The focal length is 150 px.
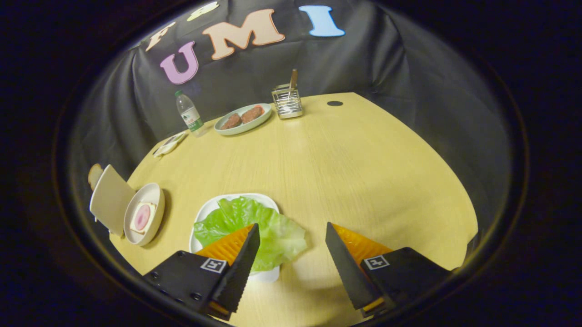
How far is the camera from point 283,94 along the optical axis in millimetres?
395

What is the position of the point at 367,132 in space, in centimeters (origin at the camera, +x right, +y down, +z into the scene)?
(16.9, -9.9, 30.9)

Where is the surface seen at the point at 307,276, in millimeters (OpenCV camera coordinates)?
(15, 147, 133)

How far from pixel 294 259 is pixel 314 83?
78.3cm

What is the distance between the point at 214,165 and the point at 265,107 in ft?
1.052

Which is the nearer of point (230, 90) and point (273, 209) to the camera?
point (273, 209)

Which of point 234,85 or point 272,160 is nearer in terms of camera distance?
point 272,160

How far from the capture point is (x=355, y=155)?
0.263 metres

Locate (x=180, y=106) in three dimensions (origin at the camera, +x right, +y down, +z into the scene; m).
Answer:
(-0.438, -0.275, 0.390)

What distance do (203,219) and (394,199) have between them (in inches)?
11.91

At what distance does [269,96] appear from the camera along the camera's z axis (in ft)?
2.248

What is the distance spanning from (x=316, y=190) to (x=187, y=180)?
1.056 feet

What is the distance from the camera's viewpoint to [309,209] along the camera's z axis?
205 mm

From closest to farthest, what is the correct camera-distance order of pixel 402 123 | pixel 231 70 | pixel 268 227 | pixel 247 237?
pixel 247 237 < pixel 268 227 < pixel 402 123 < pixel 231 70

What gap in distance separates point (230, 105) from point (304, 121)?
0.552 metres

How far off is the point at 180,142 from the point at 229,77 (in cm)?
44.8

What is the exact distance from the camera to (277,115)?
47.4 cm

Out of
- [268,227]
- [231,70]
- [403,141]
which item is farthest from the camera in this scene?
[231,70]

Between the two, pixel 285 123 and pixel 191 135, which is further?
pixel 191 135

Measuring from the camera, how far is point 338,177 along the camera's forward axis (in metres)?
0.236

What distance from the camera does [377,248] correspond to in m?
0.086

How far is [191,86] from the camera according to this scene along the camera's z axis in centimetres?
56.1

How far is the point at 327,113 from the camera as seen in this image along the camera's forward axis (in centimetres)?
41.6
